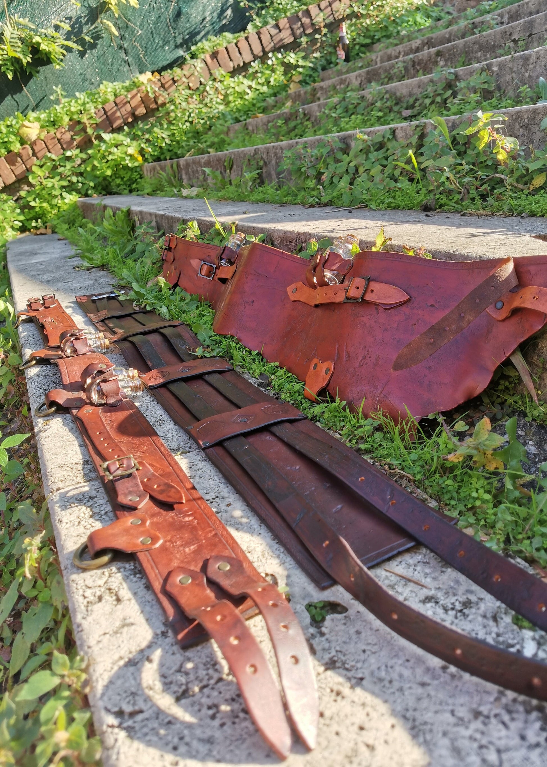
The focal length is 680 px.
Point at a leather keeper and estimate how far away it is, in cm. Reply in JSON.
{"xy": [242, 422], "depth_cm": 72.1}
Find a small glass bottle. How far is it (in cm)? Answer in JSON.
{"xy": [342, 251], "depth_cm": 82.1}
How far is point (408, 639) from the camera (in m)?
0.470
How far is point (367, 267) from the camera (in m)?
0.745
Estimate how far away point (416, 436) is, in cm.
66.9
